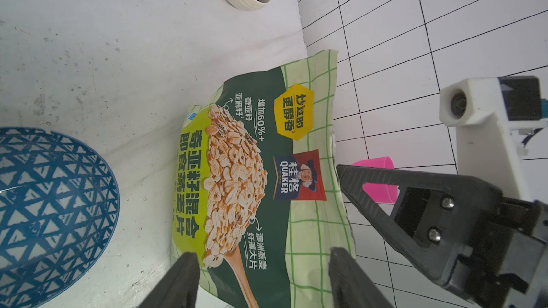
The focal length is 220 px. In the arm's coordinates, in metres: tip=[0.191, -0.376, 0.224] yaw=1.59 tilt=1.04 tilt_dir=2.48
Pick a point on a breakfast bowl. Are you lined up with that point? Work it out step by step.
Breakfast bowl: at (18, 225)
Going straight down, the gripper lands at: (114, 223)
Gap right in the picture ≈ -0.071 m
Gap up in the picture ≈ 0.004 m
Picture right, in the arm's axes = (cos(yaw), sin(yaw)) = (cos(1.59), sin(1.59)) = (-0.019, 1.000)
Picture up, in the arm's axes = (-sin(yaw), cos(yaw)) = (-1.000, -0.019)
Move = gap right * picture right + gap up * picture up = -0.071 * (-0.019, 1.000) + 0.004 * (-1.000, -0.019) = (-0.003, -0.071) m
Target = tip + move = (0.191, -0.376) + (-0.003, -0.071) = (0.188, -0.447) m
Distance to move = sqrt((-0.003)^2 + (-0.071)^2) = 0.071 m
Lined up (within 0.02 m)? 0.071 >= 0.02, so no
